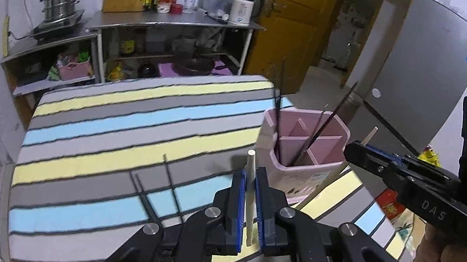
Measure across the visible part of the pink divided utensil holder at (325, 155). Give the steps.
Real size ≈ 14.7 cm
Edge pixels: (296, 193), (305, 109)
Size in pixels = √((305 - 296)² + (193 - 109)²) = 84 px
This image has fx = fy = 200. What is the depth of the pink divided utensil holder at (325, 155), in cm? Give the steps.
Distance = focal length × real size / size in pixels = 200 × 14.7 / 84 = 35.0 cm
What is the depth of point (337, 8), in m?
2.801
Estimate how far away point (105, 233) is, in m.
0.201
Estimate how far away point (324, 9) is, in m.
1.625
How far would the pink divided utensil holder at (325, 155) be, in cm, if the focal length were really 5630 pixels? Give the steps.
Distance = focal length × real size / size in pixels = 5630 × 14.7 / 84 = 985.2 cm
